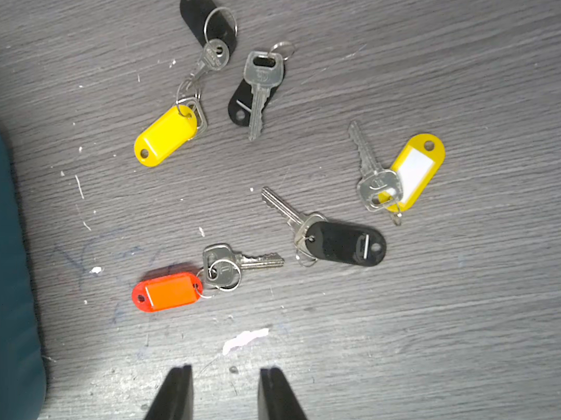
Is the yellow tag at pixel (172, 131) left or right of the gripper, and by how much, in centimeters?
4.4cm left
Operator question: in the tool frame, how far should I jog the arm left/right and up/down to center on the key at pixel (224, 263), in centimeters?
1.0cm left, 6.1cm down
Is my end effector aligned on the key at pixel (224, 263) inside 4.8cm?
nope
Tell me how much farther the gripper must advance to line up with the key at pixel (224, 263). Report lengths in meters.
0.124m
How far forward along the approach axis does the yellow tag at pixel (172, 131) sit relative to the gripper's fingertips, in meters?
0.158m
